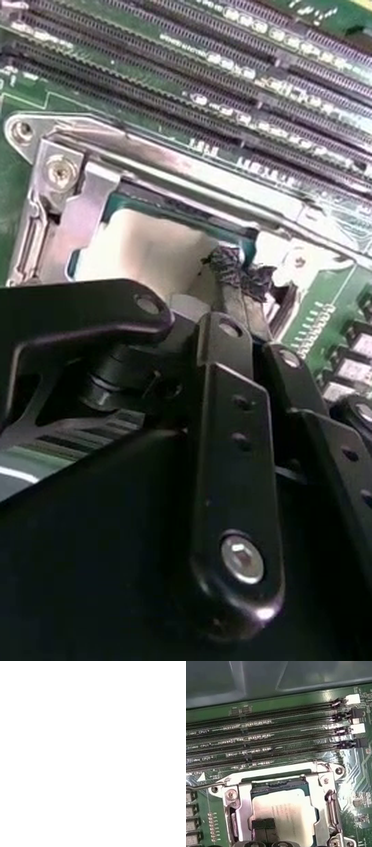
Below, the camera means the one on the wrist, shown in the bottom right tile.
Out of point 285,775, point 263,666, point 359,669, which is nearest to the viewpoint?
point 263,666

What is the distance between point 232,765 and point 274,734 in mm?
39

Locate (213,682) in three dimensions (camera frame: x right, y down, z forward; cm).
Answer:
(-3.8, -4.2, 12.8)

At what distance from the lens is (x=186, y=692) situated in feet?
0.457

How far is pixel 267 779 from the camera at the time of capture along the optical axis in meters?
0.168

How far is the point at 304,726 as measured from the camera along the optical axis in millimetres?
172

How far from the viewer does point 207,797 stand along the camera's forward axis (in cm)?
16.6

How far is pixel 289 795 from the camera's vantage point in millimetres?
165

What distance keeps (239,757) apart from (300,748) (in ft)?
0.153

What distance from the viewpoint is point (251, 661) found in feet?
0.340

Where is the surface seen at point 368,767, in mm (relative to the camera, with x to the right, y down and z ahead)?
(67, 10, 180)

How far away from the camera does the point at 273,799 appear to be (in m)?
0.163

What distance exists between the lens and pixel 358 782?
7.07 inches

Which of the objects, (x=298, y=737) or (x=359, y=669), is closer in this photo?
(x=359, y=669)

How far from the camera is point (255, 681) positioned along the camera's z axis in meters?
0.134

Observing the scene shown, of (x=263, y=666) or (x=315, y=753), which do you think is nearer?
(x=263, y=666)

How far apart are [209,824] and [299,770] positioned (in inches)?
3.08

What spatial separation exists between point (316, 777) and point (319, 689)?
0.066m

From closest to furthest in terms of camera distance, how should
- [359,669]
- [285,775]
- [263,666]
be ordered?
[263,666]
[359,669]
[285,775]

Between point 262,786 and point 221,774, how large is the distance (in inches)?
1.27

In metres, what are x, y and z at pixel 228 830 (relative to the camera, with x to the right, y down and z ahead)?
(-0.037, 0.056, 0.164)

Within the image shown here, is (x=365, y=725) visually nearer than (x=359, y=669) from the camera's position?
No

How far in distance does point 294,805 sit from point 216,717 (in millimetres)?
86
